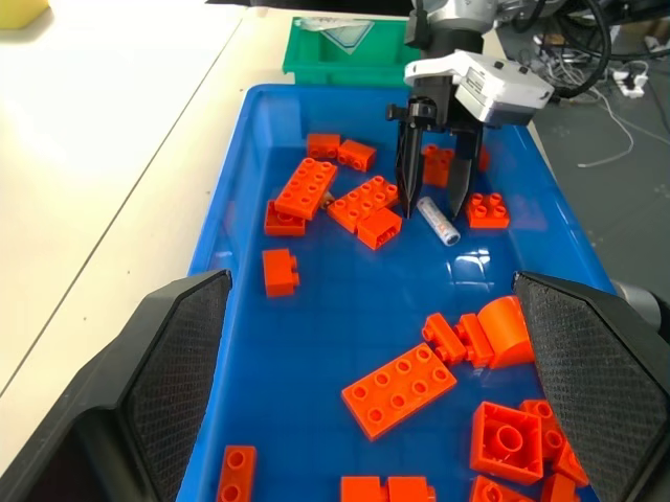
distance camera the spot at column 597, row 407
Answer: approximately 0.071 metres
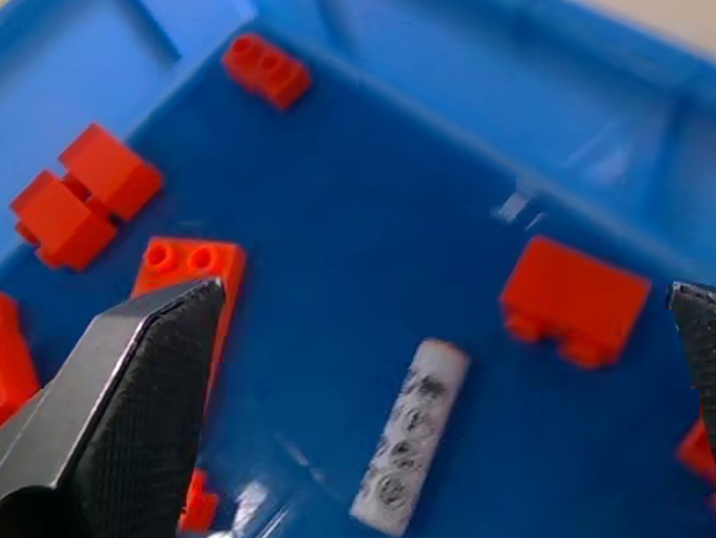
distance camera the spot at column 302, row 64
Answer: approximately 0.220 metres
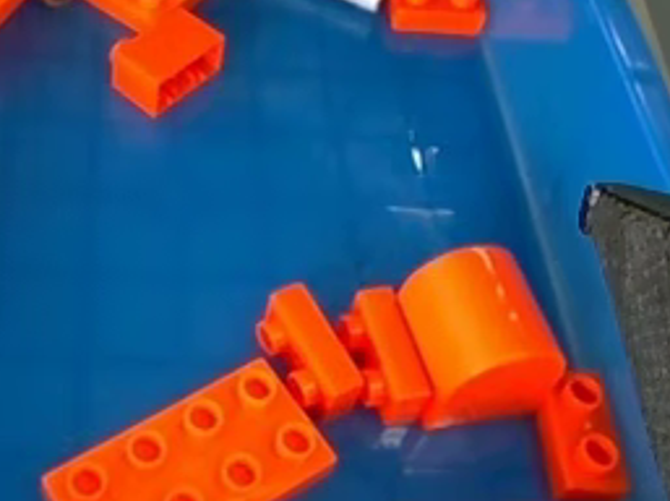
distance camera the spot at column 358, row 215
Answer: approximately 0.285 metres
